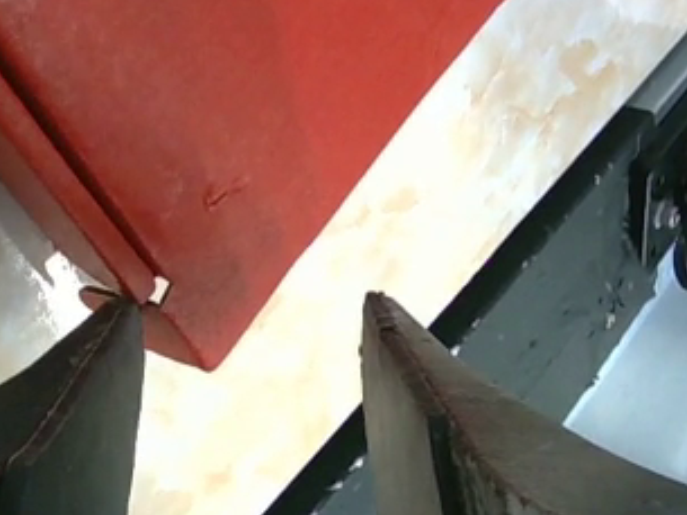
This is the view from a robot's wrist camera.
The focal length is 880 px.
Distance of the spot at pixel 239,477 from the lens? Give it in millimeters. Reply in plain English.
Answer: The spot at pixel 239,477 lies at roughly 230 mm from the camera.
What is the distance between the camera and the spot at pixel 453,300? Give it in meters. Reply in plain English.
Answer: Relative to the camera, the spot at pixel 453,300 sits at a depth of 0.304 m.
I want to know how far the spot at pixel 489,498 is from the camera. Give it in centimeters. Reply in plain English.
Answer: The depth of the spot at pixel 489,498 is 7.3 cm.
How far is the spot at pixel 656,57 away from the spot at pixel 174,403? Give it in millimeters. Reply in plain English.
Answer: The vector from the spot at pixel 656,57 to the spot at pixel 174,403 has a length of 264 mm.
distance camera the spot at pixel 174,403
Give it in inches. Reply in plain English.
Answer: The spot at pixel 174,403 appears at a camera distance of 7.8 in.
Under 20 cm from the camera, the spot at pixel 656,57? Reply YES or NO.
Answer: NO
